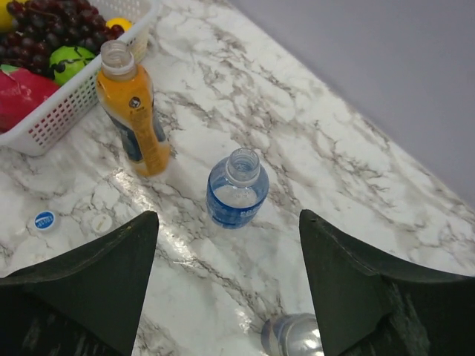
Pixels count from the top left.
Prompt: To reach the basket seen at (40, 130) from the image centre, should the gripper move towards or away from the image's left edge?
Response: towards

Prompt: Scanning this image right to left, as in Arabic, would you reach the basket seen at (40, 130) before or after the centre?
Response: after

